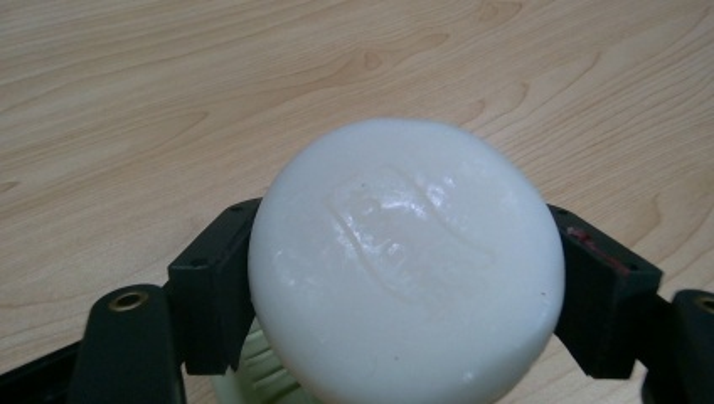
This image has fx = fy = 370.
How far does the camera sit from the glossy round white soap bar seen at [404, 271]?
2.6 inches
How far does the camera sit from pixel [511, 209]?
2.8 inches
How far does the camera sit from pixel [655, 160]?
8.3 inches
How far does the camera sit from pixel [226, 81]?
8.5 inches
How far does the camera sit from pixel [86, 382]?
1.9 inches
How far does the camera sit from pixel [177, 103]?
8.2 inches
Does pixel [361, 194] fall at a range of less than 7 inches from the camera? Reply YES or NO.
YES
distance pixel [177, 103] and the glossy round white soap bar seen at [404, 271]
7.6 inches
